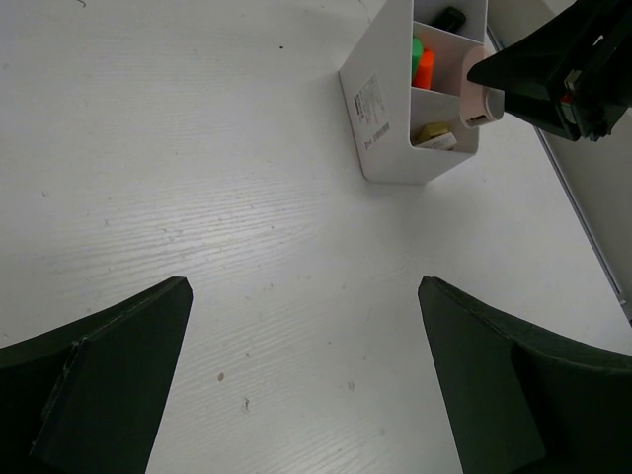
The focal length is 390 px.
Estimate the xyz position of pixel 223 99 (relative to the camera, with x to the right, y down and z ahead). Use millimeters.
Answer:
(-86, -130, 349)

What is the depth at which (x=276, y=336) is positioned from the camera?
0.993ft

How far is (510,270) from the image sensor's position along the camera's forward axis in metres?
0.463

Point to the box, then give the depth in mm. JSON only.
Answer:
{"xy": [387, 109], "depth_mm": 359}

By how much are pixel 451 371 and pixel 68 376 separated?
3.90 inches

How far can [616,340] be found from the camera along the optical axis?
1.712 feet

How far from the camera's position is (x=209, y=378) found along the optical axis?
270 mm

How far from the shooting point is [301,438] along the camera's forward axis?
11.26 inches

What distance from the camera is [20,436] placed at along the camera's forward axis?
0.067m

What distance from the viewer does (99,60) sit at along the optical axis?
30.5cm

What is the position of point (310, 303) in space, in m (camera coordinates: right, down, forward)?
(-0.007, 0.051, 0.325)

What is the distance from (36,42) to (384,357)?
37.4 centimetres

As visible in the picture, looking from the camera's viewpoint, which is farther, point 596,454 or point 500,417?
point 500,417

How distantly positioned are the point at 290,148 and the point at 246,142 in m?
0.044

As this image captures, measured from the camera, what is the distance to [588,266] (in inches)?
21.57

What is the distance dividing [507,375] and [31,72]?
353 mm

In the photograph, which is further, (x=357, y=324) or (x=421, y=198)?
(x=421, y=198)

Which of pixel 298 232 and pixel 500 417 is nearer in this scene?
pixel 500 417
